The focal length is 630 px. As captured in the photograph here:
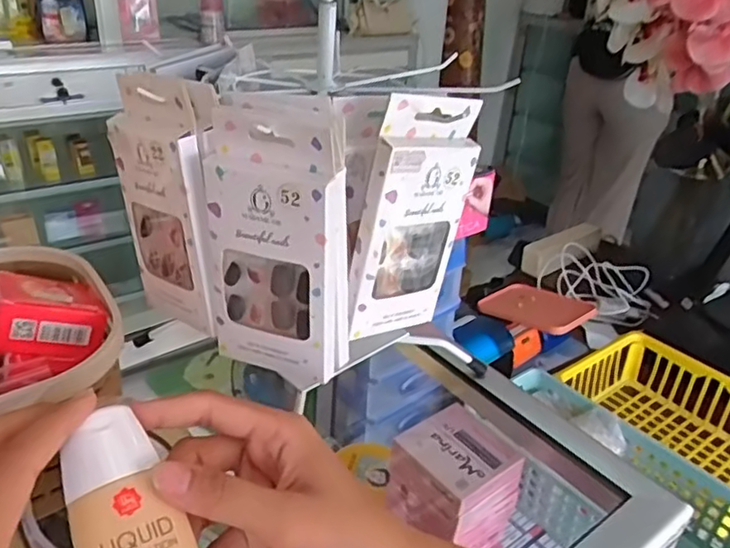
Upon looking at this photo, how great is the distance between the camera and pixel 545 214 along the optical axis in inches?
107.35

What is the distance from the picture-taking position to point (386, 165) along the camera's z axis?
1.073 ft

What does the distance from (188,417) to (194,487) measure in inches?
1.50

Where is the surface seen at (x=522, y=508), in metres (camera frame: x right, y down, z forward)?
(0.169, 0.252, 0.678)

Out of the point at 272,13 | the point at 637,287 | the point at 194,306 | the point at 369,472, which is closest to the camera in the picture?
the point at 194,306

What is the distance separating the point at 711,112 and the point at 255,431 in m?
1.020

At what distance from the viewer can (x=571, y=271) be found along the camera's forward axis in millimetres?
1070

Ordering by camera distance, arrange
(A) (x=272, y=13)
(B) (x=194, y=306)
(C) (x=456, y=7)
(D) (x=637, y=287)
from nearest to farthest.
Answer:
1. (B) (x=194, y=306)
2. (D) (x=637, y=287)
3. (A) (x=272, y=13)
4. (C) (x=456, y=7)

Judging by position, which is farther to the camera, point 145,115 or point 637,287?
point 637,287

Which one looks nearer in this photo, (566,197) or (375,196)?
(375,196)

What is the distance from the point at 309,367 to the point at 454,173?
0.447 feet

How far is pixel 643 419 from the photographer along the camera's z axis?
876 mm

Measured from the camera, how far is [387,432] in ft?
2.407

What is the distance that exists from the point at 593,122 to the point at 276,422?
7.507 feet

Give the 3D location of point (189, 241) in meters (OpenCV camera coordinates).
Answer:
(-0.097, -0.018, 0.347)

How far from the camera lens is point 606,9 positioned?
3.540 ft

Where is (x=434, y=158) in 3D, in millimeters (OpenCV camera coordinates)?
(38, -63, 342)

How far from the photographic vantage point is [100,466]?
0.812 ft

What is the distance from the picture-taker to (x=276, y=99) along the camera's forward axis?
0.332m

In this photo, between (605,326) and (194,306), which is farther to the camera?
(605,326)

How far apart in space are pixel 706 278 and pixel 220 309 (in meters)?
0.732

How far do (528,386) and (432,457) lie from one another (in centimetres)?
32.5

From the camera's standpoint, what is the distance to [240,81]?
0.398 metres
